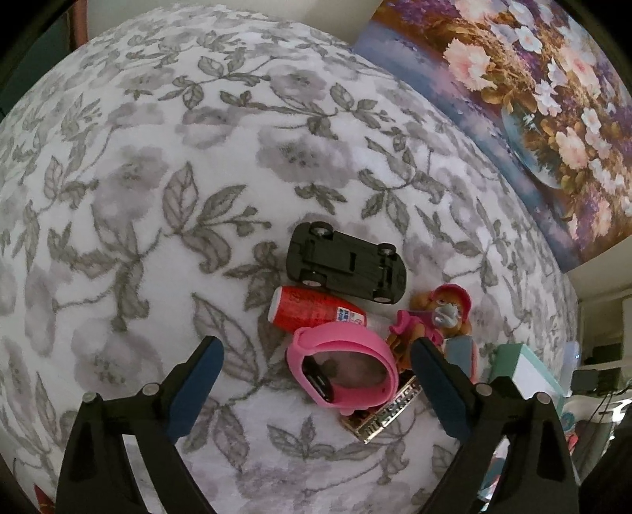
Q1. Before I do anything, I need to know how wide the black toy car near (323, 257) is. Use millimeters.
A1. Something like 33 millimeters.

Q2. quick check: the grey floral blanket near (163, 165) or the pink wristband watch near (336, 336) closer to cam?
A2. The pink wristband watch is in front.

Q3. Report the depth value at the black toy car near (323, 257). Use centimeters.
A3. Roughly 13 centimeters.

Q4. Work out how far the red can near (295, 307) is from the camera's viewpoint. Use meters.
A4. That's 0.12 meters.

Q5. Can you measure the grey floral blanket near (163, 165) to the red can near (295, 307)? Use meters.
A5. It's about 0.14 meters.

